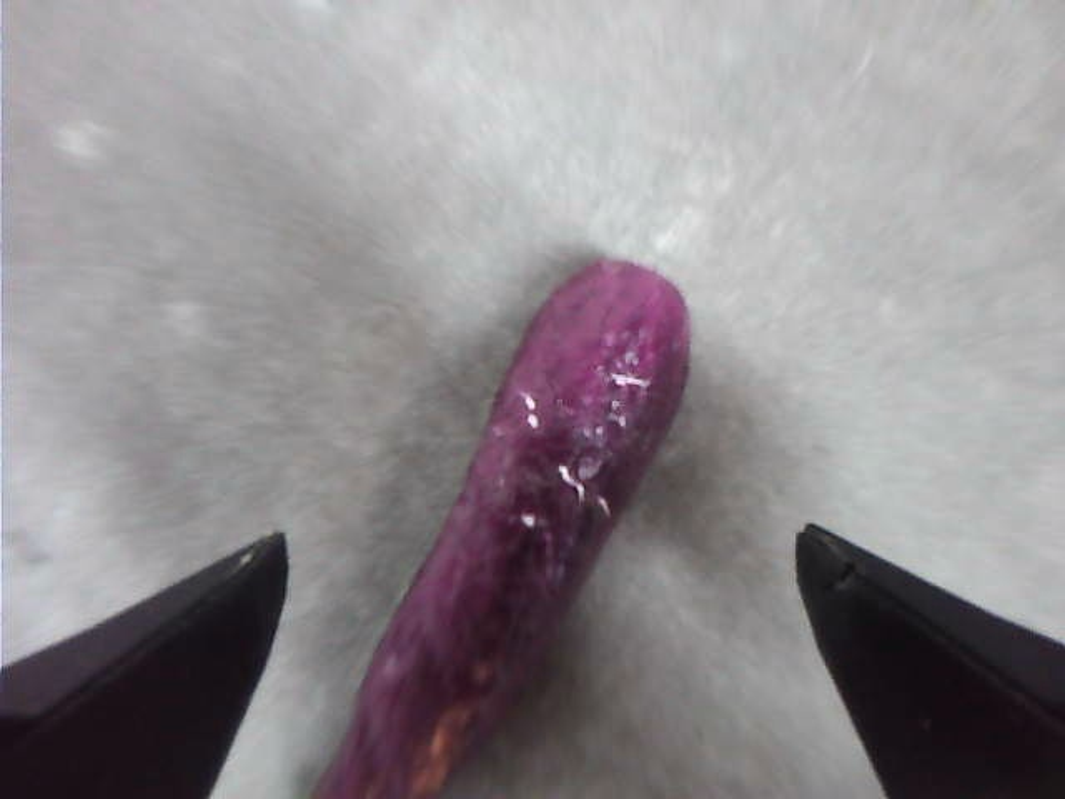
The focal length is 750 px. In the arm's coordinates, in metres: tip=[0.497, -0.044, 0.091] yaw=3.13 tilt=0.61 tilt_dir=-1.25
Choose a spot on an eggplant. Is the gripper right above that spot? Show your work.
Eggplant: pixel (558, 518)
Where the gripper would land: (587, 555)
Gap right in the picture ≈ -0.005 m
Gap up in the picture ≈ 0.008 m
Picture right, in the arm's axes = (cos(yaw), sin(yaw)) = (cos(3.13), sin(3.13)) = (-1.000, 0.012)
Picture up, in the arm's axes = (-sin(yaw), cos(yaw)) = (-0.012, -1.000)
Move = gap right × picture right + gap up × picture up = -0.005 × (-1.000, 0.012) + 0.008 × (-0.012, -1.000) = (0.005, -0.008) m
New position = tip + move = (0.497, -0.044) + (0.005, -0.008) = (0.502, -0.052) m
Distance to move = √(0.005² + (-0.008)²) = 0.009 m
Lined up (within 0.02 m)? 0.009 < 0.02, so yes
